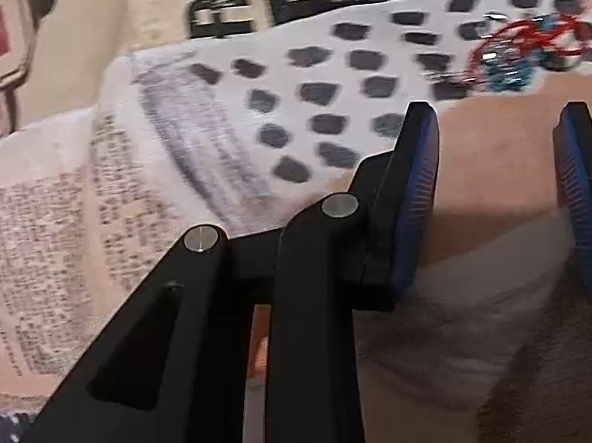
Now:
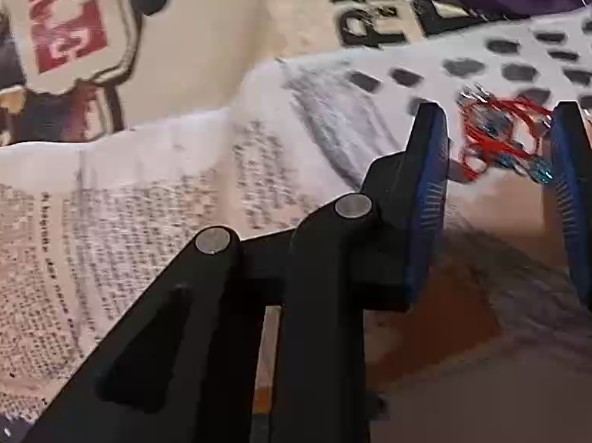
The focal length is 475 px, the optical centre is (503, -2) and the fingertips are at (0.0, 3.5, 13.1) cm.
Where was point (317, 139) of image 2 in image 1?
[161, 134]
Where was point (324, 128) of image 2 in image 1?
[167, 122]
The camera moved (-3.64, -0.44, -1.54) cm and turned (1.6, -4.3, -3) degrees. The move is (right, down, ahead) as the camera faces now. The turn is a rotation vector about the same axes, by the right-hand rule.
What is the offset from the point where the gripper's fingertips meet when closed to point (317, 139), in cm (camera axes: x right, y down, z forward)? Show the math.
In image 1: (161, 134)
Lens distortion: too large to triangulate
Depth ≈ 12.3 cm
Right of the camera ≈ -5.3 cm
Down from the camera ≈ 4.0 cm
From the fingertips = (right, down, depth) - fingertips = (-5.3, 4.0, 12.3) - (0.0, 3.5, 13.1) = (-5.3, 0.5, -0.8) cm
Would the fingertips close on that exact spot? no
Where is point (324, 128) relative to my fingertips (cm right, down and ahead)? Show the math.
In image 1: (167, 122)
Lens distortion: too large to triangulate
Depth ≈ 12.6 cm
Right of the camera ≈ -5.1 cm
Down from the camera ≈ 3.7 cm
From the fingertips = (right, down, depth) - fingertips = (-5.1, 3.7, 12.6) - (0.0, 3.5, 13.1) = (-5.1, 0.2, -0.5) cm
Would the fingertips close on that exact spot? no
